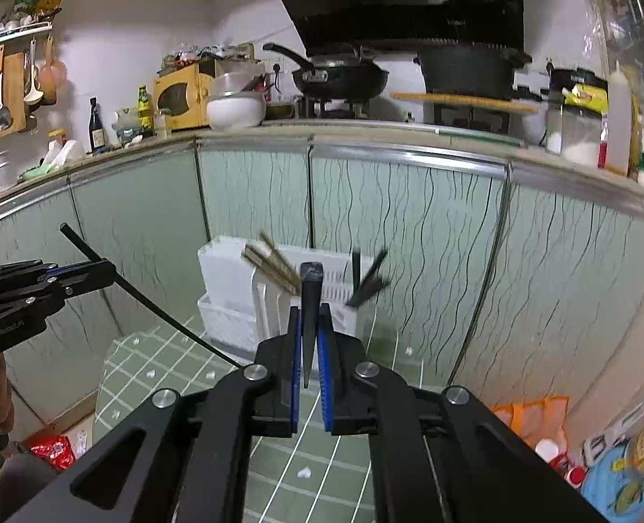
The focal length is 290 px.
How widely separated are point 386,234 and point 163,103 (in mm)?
1181

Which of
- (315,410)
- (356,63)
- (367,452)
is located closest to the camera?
(367,452)

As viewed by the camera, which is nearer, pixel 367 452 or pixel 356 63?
pixel 367 452

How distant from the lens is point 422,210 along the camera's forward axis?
23.00 inches

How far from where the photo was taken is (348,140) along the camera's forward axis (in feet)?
1.98

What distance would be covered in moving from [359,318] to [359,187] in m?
0.38

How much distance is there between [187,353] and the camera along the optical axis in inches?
18.05

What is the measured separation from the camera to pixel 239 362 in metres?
0.45

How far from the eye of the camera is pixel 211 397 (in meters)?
0.07

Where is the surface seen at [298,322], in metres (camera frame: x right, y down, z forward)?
(-0.009, 0.024, 0.113)

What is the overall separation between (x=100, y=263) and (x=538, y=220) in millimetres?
637

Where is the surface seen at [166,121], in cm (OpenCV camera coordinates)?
(-68.3, -61.7, 105.2)

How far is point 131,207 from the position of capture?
723 mm

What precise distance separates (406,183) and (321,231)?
0.855 ft

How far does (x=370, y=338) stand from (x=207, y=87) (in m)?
1.10

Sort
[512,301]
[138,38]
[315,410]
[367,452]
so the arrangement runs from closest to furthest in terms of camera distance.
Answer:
[367,452] < [315,410] < [512,301] < [138,38]

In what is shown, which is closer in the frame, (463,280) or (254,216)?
(463,280)

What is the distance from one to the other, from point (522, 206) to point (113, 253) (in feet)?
3.37

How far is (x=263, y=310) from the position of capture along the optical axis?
37.8 centimetres

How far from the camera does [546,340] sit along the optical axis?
515 mm

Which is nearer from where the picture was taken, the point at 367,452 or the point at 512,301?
the point at 367,452

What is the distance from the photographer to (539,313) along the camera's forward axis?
0.51m

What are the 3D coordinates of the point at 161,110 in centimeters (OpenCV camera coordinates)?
(-69.5, -65.7, 101.3)
